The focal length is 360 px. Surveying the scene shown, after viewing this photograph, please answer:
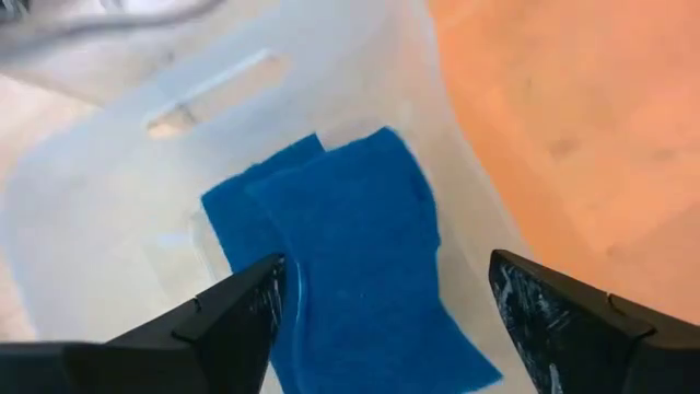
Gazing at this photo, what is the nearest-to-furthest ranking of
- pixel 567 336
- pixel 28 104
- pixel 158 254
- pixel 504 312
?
1. pixel 567 336
2. pixel 504 312
3. pixel 158 254
4. pixel 28 104

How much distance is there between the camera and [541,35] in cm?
17.2

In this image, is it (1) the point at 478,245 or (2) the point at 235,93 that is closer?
(1) the point at 478,245

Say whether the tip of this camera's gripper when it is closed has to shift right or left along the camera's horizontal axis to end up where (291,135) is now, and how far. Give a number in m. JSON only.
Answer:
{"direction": "left", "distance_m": 0.042}

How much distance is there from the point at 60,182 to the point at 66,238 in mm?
33

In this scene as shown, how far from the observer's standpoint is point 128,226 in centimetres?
19.3

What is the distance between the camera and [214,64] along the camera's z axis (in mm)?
196

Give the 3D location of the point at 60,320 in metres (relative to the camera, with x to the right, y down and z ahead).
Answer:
(-0.161, 0.066, 0.193)

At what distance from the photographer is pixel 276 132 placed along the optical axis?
0.187 meters

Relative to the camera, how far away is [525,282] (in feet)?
0.286

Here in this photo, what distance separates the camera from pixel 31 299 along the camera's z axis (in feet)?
0.647

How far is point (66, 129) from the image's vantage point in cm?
20.6

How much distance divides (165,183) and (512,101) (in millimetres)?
185

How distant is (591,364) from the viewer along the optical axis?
0.067 m

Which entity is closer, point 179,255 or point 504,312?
point 504,312

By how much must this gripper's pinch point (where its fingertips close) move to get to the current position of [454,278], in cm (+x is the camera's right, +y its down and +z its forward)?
(3.8, 1.8, 5.8)

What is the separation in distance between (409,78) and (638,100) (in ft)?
0.350

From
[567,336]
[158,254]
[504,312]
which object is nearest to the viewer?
[567,336]

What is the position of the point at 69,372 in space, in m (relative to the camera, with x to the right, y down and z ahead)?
(-0.029, 0.018, 0.036)

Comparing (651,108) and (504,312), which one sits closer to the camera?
(504,312)

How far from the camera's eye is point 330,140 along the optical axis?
182 millimetres

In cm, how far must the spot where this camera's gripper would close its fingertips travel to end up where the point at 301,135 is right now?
9.9

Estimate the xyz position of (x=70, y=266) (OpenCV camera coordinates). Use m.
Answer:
(-0.158, 0.037, 0.196)

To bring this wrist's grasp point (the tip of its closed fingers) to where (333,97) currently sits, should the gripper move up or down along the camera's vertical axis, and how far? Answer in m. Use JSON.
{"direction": "up", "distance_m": 0.072}

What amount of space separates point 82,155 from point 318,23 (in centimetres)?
15.4

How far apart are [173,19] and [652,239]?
0.890ft
